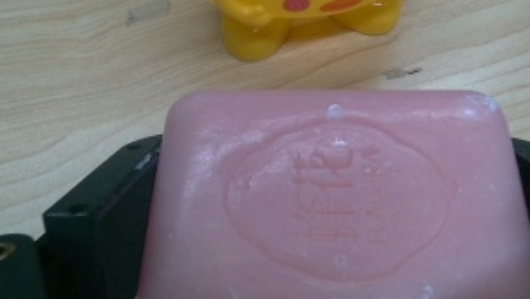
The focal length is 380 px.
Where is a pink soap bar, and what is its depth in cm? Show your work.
Location: (340, 230)
Edges: (151, 217), (527, 217)
Size in the image = 527 - 151 = 376 px
Actual size ~ 7.4 cm
Depth = focal length * actual size / size in the image = 380 * 7.4 / 376 = 7.5 cm
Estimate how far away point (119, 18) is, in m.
0.183
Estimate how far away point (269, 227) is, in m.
0.071
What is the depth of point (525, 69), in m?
0.184
